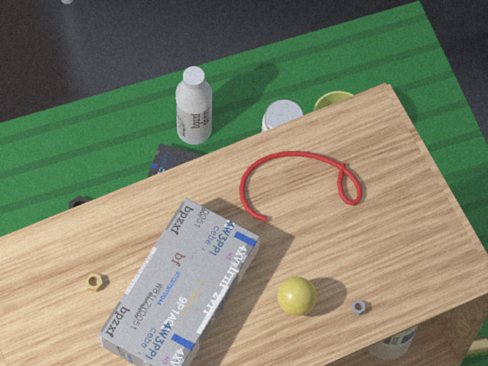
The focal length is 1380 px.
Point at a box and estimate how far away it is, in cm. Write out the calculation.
Location: (179, 289)
Endpoints: (141, 268), (219, 314)
Span in the image = sqrt((219 - 141)^2 + (314 - 268)^2) = 91 px
True span ≈ 9.1 cm
Distance = focal length * true span / span in the image = 1380 * 9.1 / 91 = 138.0 cm
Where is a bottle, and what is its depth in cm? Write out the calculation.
Location: (194, 107)
Endpoints: (176, 105), (211, 105)
Span in the image = 211 - 176 = 35 px
True span ≈ 5.0 cm
Distance = focal length * true span / span in the image = 1380 * 5.0 / 35 = 197.1 cm
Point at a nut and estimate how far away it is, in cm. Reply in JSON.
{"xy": [94, 287], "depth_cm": 140.6}
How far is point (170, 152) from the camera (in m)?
2.016
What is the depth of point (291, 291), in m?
1.378
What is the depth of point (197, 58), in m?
3.005
